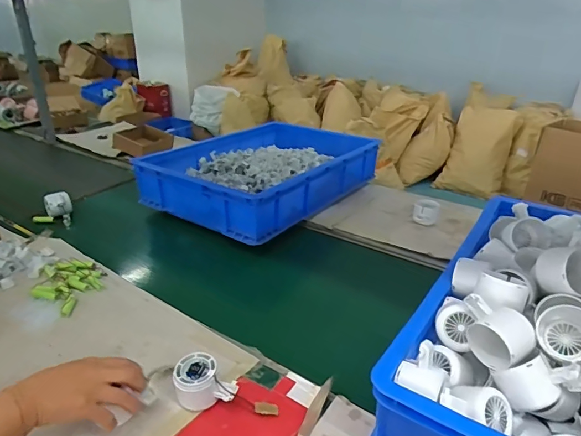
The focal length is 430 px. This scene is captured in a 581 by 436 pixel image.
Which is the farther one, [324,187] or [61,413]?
[324,187]

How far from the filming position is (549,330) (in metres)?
0.494

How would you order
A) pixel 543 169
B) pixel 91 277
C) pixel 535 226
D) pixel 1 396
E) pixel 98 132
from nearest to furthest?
pixel 1 396
pixel 535 226
pixel 91 277
pixel 98 132
pixel 543 169

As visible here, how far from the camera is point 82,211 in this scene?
113.1cm

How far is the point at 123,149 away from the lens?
145.2 centimetres

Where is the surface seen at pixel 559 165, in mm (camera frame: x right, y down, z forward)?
(1558, -306, 2502)

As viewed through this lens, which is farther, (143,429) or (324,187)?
(324,187)

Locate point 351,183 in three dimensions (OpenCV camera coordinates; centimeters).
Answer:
(16.9, -9.6, 120.4)

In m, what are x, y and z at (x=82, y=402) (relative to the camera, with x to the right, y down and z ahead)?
(-0.238, 0.212, 0.496)

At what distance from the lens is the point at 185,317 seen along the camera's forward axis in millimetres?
706

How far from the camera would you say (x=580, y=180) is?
97.57 inches

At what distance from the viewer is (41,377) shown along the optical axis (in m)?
0.483

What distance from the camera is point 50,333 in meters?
0.705

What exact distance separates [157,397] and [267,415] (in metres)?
0.144

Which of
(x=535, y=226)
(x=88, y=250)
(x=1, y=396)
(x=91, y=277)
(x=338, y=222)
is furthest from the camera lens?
(x=88, y=250)

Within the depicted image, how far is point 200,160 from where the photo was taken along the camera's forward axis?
3.938ft

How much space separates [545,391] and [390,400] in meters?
0.161

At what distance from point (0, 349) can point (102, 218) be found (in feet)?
1.816

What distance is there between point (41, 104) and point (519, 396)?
1.638 metres

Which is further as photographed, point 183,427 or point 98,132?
point 98,132

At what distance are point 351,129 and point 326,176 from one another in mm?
1915

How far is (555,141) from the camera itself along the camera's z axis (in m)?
2.473
